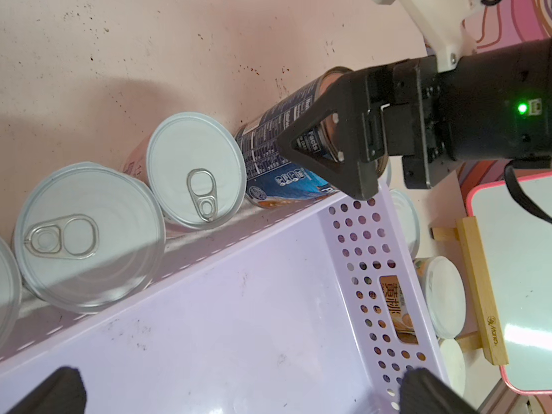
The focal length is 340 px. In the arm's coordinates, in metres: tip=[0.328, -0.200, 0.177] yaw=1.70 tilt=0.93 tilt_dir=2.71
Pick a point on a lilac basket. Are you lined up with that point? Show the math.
Lilac basket: at (244, 368)
Spot straight below the gripper: (96, 337)
Error right in the picture: about 0.123 m
Error up in the picture: about -0.030 m
Picture right, in the arm's axes = (cos(yaw), sin(yaw)) = (cos(1.70), sin(1.70)) = (-0.129, 0.992)
Picture up, in the arm's axes = (-sin(yaw), cos(yaw)) = (-0.992, -0.129)
Move = error right * picture right + error up * picture up = 0.123 * (-0.129, 0.992) + (-0.030) * (-0.992, -0.129) = (0.014, 0.126) m
Goal = tip + move = (0.328, -0.200) + (0.014, 0.126) = (0.342, -0.074) m
Distance to move = sqrt(0.014^2 + 0.126^2) = 0.127 m
Lined up (within 0.02 m)? 0.127 >= 0.02, so no
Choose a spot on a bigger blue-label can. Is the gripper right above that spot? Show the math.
Bigger blue-label can: at (280, 183)
Spot straight below the gripper: (96, 337)
Error right in the picture: about 0.115 m
Error up in the picture: about 0.106 m
Picture right, in the arm's axes = (cos(yaw), sin(yaw)) = (cos(1.70), sin(1.70)) = (-0.129, 0.992)
Picture up, in the arm's axes = (-sin(yaw), cos(yaw)) = (-0.992, -0.129)
Move = error right * picture right + error up * picture up = 0.115 * (-0.129, 0.992) + 0.106 * (-0.992, -0.129) = (-0.120, 0.100) m
Goal = tip + move = (0.328, -0.200) + (-0.120, 0.100) = (0.208, -0.100) m
Distance to move = sqrt((-0.120)^2 + 0.100^2) = 0.156 m
Lined up (within 0.02 m)? 0.156 >= 0.02, so no
